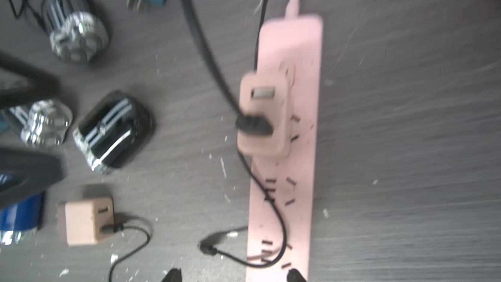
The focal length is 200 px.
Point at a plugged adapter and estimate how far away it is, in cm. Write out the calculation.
Pixel: (265, 92)
Edges: (263, 156), (267, 72)
Span in the image = √((267 - 263)² + (156 - 72)²) = 84 px
Real span ≈ 4.2 cm
Depth = focal length · real span / span in the image = 200 · 4.2 / 84 = 10.0 cm
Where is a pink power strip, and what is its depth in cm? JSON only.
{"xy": [291, 37], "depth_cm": 14.5}
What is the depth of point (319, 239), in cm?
16.5
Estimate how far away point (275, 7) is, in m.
0.175
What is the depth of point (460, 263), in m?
0.139
